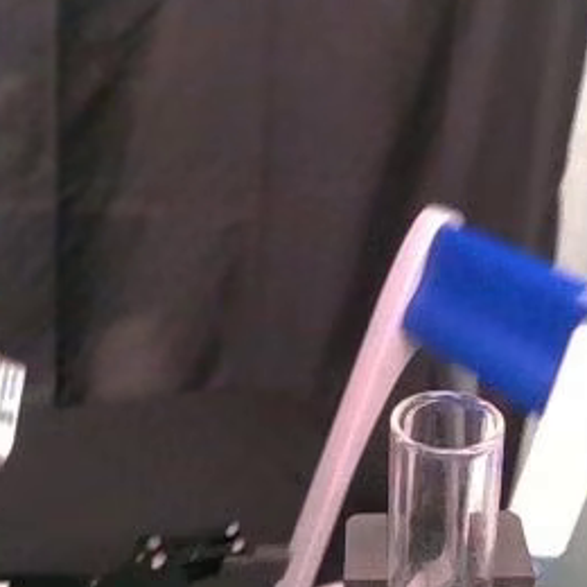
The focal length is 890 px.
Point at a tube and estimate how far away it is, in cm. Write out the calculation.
Pixel: (450, 479)
Edge pixels: (390, 556), (491, 559)
Apparent span = sqrt((491 - 390)^2 + (559 - 556)^2) = 101 px
Physical span ≈ 1.6 cm
Distance from the camera = focal length * physical span / apparent span = 890 * 1.6 / 101 = 14.1 cm
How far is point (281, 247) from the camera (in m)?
0.874
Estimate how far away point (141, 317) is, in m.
0.834
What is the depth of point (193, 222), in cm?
82.6
